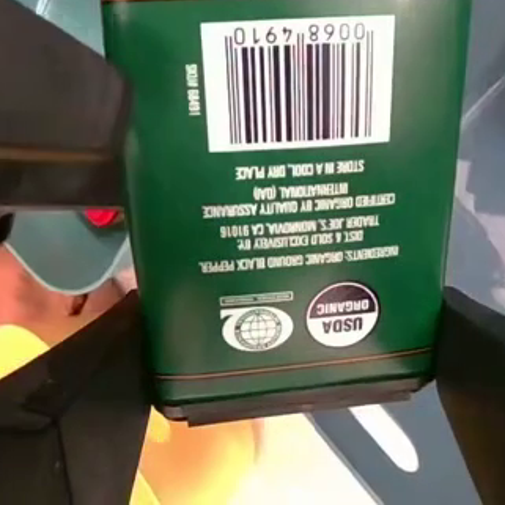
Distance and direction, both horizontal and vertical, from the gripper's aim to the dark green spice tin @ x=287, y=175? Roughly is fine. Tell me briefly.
Just 0.00 m left and 0.03 m up.
